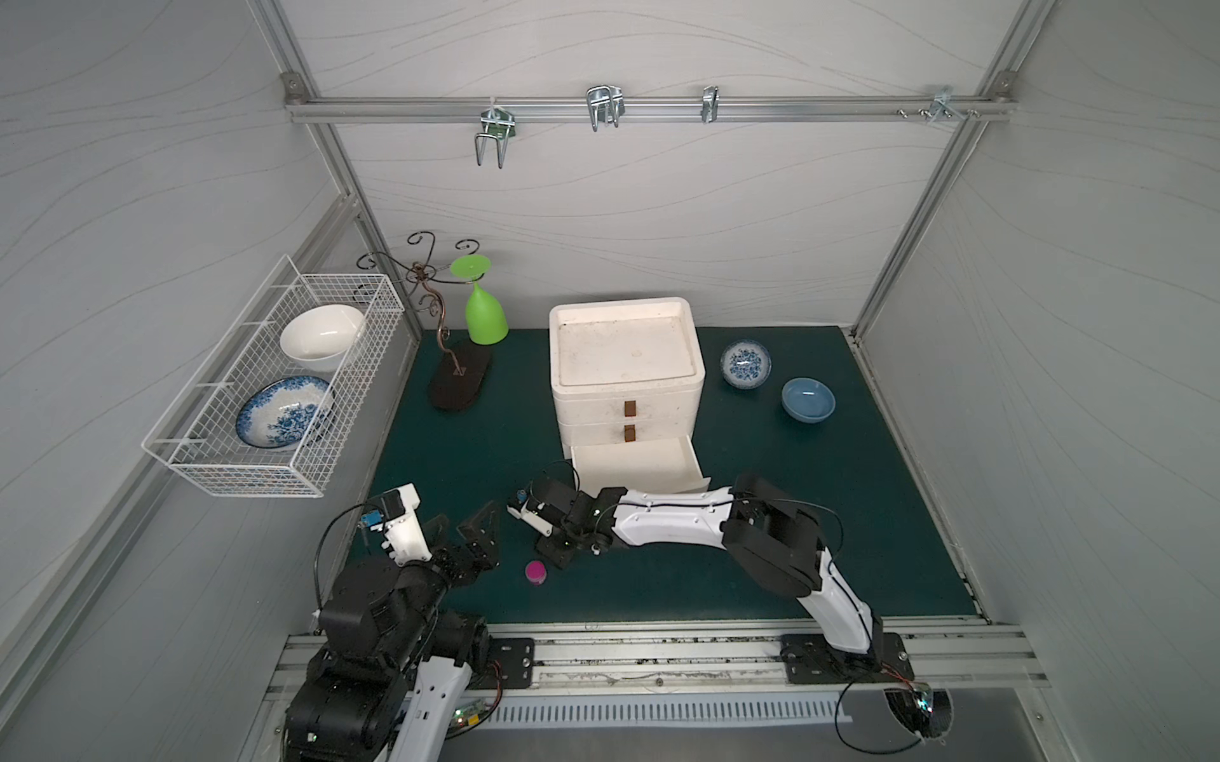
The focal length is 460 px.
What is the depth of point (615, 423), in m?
0.878
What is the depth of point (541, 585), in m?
0.820
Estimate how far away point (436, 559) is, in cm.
54.1
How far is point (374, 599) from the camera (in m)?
0.426
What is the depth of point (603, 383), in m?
0.813
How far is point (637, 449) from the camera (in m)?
0.996
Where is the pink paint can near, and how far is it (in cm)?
(535, 571), 81.9 cm
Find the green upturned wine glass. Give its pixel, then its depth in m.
(485, 322), 0.945 m
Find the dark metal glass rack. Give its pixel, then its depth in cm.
(452, 387), 110.1 cm
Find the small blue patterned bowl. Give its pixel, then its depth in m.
(746, 364), 1.140 m
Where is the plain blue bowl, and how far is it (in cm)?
(810, 400), 107.6 cm
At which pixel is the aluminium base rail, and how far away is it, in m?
(673, 658), 0.763 m
